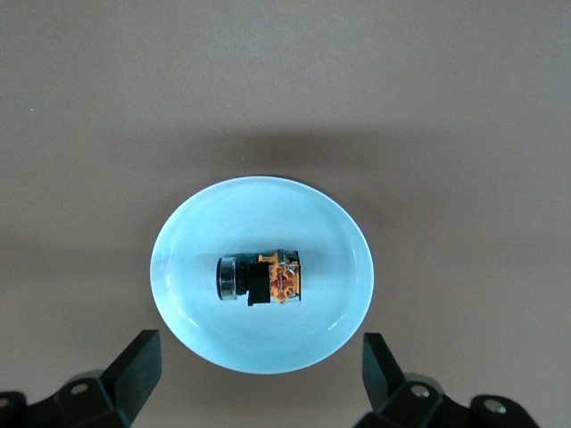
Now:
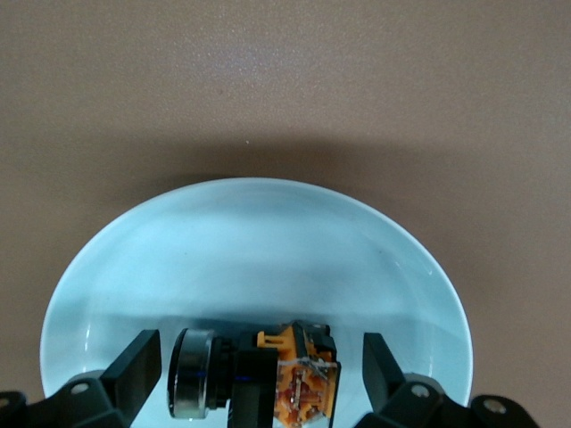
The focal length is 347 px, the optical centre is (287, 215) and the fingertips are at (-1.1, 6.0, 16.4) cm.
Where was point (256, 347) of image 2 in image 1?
[258, 261]
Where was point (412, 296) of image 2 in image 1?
[339, 229]
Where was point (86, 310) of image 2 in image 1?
[169, 254]
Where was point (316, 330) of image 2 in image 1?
[290, 252]
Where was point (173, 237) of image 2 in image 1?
[210, 210]
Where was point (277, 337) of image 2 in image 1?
[268, 257]
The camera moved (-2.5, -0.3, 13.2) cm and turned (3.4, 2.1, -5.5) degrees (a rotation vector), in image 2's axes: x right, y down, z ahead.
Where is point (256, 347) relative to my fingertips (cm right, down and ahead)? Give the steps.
In image 1: (258, 261)
Lens distortion: small
Corrected for the turn = (258, 261) rotated by (-3.4, -2.1, 5.5) degrees = (239, 279)
Disparity in y = 279 − 347 = -68 px
Pixels from centre = 279 − 215 = 64 px
Depth = (focal length × move down − pixels from centre × move ahead) / disparity = (347 × (-0.3) − 64 × 13.2) / (-68) = (-104.1 − 844.8) / (-68) = -948.9 / (-68) = 14.0 cm
Right of the camera = (x − centre x) × depth / focal length = (256 − 287) × 14.0 / 347 = -1.3 cm
Down from the camera = (y − centre y) × depth / focal length = (347 − 215) × 14.0 / 347 = 5.3 cm
From the fingertips = (right, down, depth) − fingertips = (-1.3, 5.3, 14.0) − (-1.1, 6.0, 16.4) = (-0.2, -0.7, -2.4) cm
Between the fingers? yes
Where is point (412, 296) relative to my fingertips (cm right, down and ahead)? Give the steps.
In image 1: (339, 229)
Lens distortion: small
Corrected for the turn = (339, 229) rotated by (-3.4, -2.1, 5.5) degrees = (324, 254)
Disparity in x = 324 − 412 = -88 px
Pixels from centre = 324 − 287 = 37 px
Depth = (focal length × move right − pixels from centre × move ahead) / disparity = (347 × (-2.5) − 37 × 13.2) / (-88) = (-867.5 − 488.4) / (-88) = -1355.9 / (-88) = 15.4 cm
Right of the camera = (x − centre x) × depth / focal length = (412 − 287) × 15.4 / 347 = 5.5 cm
Down from the camera = (y − centre y) × depth / focal length = (296 − 215) × 15.4 / 347 = 3.6 cm
From the fingertips = (right, down, depth) − fingertips = (5.5, 3.6, 15.4) − (-1.1, 6.0, 16.4) = (6.6, -2.4, -1.0) cm
Between the fingers? no
